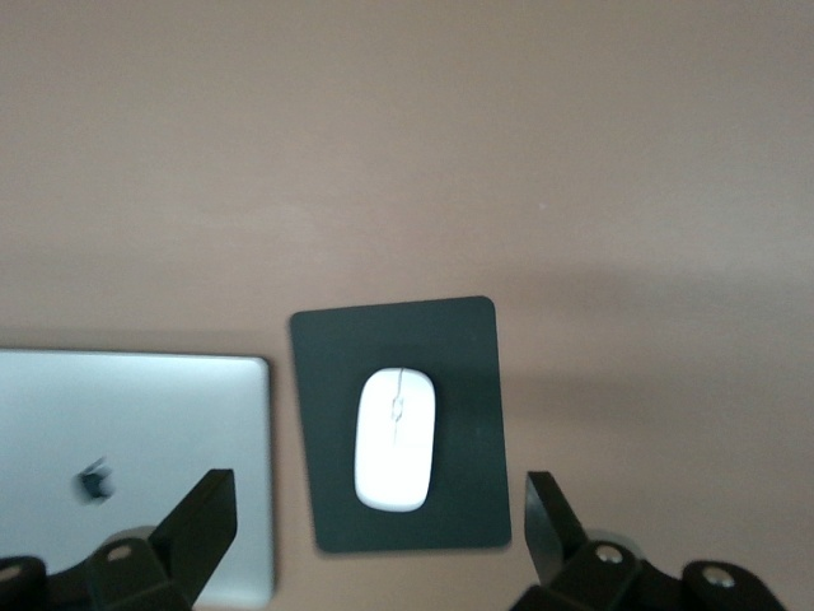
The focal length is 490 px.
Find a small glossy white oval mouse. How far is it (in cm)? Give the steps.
Position in the image: (397, 401)
Opposite edges: (389, 511), (399, 368)
Apparent size = sqrt((399 - 389)^2 + (511 - 368)^2) = 143 px
Real size: about 11.2 cm
Depth = focal length * real size / apparent size = 490 * 11.2 / 143 = 38.4 cm
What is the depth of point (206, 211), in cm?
38.7
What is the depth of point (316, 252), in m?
0.385
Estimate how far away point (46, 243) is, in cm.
39.8
